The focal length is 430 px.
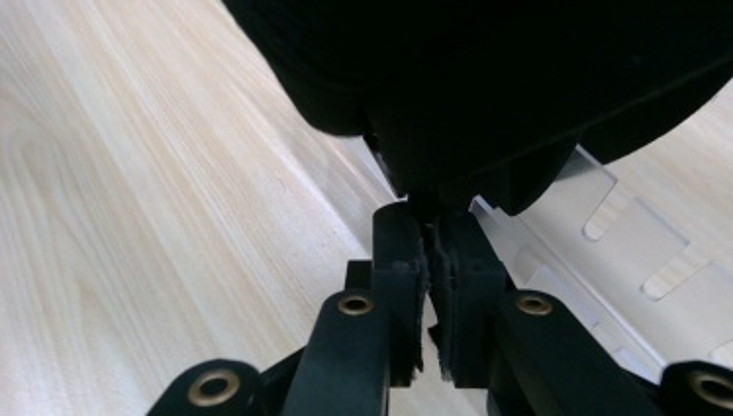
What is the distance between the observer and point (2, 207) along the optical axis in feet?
0.737

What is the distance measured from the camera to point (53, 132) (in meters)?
0.255

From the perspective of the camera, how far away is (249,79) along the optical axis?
296 mm

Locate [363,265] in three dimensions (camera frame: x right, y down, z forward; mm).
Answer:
(-1, 13, 97)

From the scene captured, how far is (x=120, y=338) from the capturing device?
0.640 ft

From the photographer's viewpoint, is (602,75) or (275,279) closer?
(602,75)

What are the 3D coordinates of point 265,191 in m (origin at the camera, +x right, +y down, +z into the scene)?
(-0.058, -0.010, 0.247)

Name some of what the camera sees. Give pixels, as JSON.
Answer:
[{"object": "dark cloth", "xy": [518, 65]}]

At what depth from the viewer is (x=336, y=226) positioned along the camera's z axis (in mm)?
238

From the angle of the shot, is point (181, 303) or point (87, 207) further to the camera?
point (87, 207)

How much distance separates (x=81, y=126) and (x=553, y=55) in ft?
0.903

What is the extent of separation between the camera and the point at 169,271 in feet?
0.704

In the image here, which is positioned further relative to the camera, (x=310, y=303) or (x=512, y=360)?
(x=310, y=303)

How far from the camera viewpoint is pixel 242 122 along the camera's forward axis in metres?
0.274

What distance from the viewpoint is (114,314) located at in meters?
0.200

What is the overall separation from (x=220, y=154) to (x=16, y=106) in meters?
0.125

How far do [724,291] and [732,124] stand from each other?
0.774 ft

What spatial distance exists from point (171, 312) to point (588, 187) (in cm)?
20.8
